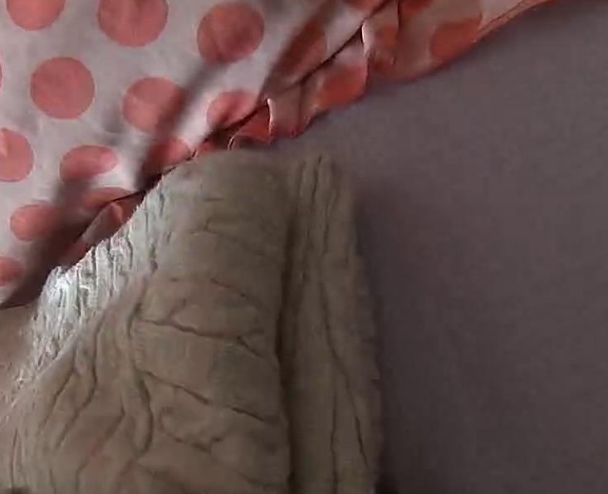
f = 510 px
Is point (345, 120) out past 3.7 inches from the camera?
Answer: Yes
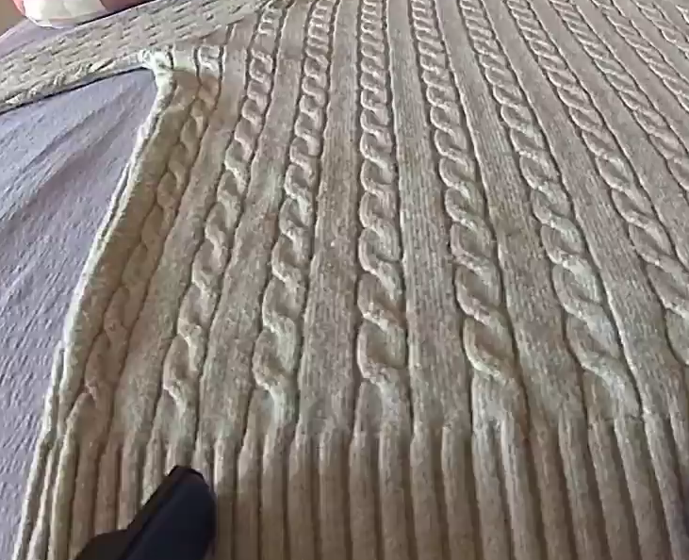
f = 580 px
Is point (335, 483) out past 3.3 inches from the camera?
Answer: Yes
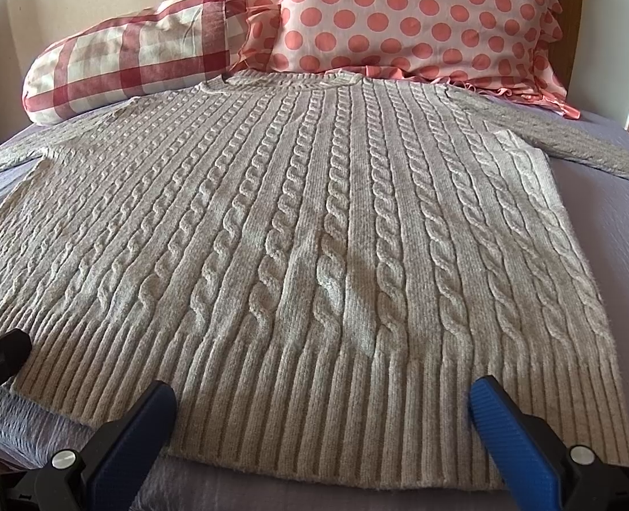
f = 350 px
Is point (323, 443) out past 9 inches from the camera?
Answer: No
